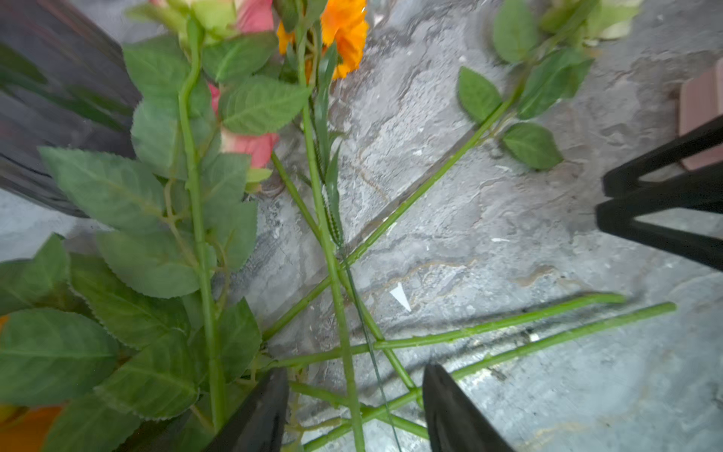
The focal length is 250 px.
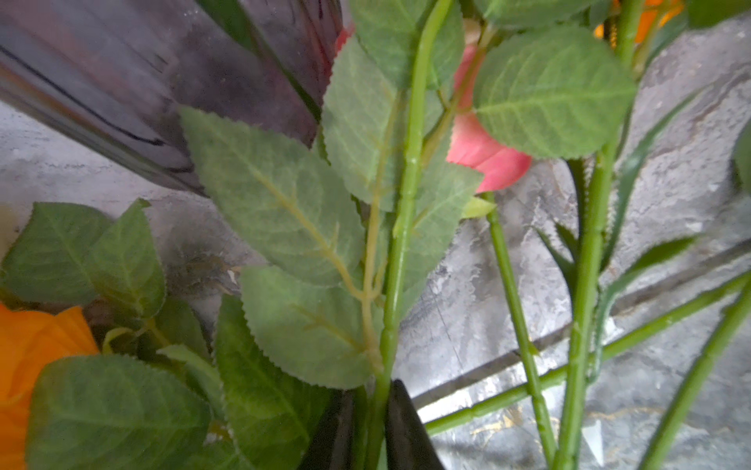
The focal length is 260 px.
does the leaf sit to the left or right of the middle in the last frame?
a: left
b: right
b: right

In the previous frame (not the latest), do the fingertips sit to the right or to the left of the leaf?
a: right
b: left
a: right

